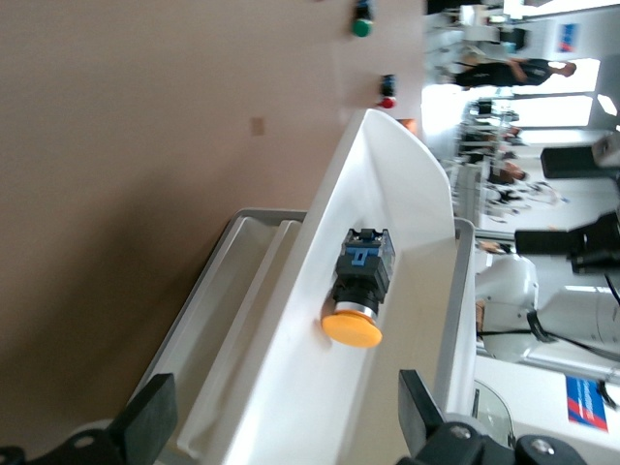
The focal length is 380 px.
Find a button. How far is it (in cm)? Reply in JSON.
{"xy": [360, 285], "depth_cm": 26.0}
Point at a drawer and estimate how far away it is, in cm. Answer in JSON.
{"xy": [387, 165], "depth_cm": 31.9}
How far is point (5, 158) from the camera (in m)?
0.260
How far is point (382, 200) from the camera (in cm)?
34.0
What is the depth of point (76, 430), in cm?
32.3
